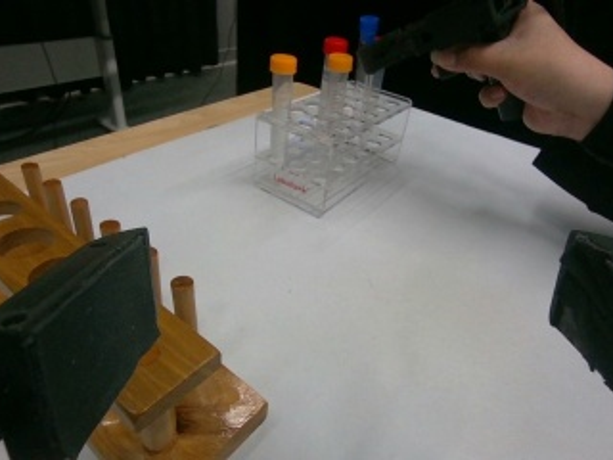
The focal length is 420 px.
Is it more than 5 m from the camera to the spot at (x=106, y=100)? Nope.
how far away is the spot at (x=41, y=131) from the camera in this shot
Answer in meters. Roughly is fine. 1.8
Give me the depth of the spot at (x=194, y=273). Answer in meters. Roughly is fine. 0.3
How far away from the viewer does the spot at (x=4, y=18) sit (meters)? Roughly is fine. 1.7
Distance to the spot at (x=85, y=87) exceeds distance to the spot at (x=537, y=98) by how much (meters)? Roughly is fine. 1.8
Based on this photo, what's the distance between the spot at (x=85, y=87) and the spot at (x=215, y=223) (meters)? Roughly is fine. 2.1
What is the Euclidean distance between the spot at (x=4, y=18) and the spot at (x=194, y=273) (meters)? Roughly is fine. 2.0
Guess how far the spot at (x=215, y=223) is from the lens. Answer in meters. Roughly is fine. 0.4
